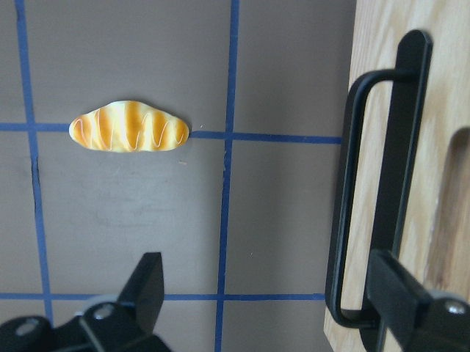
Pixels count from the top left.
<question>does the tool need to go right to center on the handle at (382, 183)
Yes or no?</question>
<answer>Yes.</answer>
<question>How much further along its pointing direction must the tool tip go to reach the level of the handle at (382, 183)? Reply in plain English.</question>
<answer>Projected onto the approach axis, the distance from the fingertips to the handle at (382, 183) comes to 0.086m.</answer>
